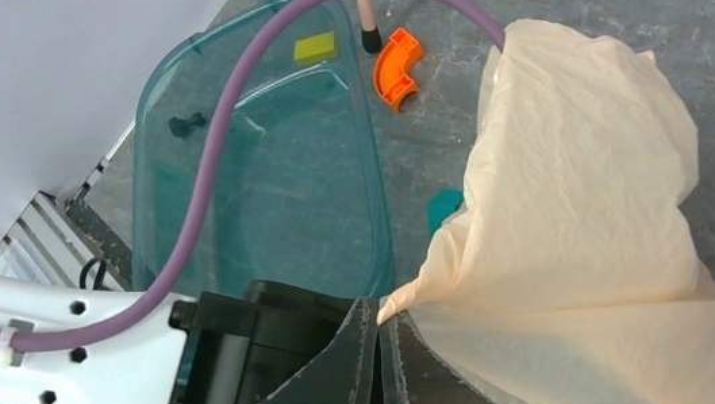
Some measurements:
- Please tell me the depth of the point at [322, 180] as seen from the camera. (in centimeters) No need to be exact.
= 59
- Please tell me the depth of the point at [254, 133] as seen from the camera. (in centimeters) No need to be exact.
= 66
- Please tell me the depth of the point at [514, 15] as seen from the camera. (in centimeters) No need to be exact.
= 56
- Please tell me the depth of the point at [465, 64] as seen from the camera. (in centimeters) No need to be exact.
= 57
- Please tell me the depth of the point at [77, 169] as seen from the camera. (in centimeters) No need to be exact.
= 82
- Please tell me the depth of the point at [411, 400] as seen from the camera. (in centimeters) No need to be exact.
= 8
